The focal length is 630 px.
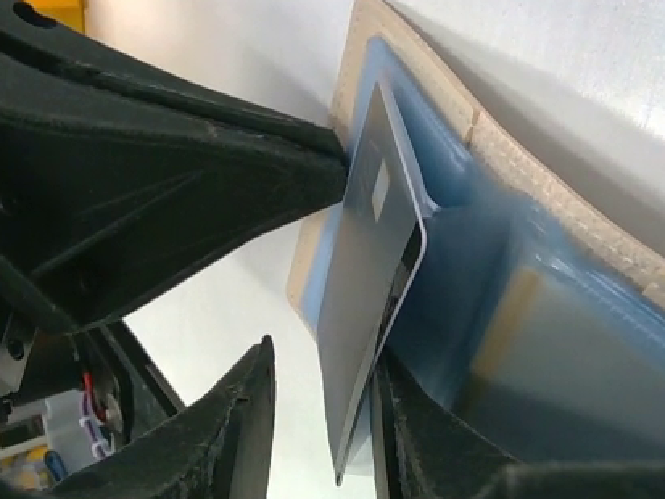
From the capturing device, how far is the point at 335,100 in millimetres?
172

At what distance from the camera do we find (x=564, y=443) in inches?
4.56

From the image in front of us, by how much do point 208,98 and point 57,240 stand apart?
0.05m

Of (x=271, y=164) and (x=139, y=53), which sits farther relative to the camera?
(x=139, y=53)

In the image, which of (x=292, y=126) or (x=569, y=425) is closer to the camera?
(x=569, y=425)

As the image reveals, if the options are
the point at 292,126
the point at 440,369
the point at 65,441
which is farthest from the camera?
the point at 65,441

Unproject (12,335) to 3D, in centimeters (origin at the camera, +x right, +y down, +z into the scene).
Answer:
(-8.0, 2.2, 15.9)

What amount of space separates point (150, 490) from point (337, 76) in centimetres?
12.8

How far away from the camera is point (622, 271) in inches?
4.17

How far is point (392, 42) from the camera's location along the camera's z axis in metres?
0.15

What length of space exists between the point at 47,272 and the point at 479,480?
0.12 m

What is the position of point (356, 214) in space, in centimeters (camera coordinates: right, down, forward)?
(0.6, -0.8, 15.5)

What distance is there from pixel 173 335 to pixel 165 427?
0.810 ft

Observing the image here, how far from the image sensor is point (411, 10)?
0.473 ft

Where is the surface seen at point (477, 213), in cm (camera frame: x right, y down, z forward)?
(2.9, -0.7, 12.6)

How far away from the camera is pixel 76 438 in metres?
0.66

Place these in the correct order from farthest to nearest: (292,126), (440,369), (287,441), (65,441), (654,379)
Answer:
(65,441)
(287,441)
(292,126)
(440,369)
(654,379)

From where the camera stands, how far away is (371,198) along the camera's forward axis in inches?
5.60

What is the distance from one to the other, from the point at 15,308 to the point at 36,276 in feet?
0.04

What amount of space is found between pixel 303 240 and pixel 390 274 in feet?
0.26

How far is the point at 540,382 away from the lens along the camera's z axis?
120 mm

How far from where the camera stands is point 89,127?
134 mm
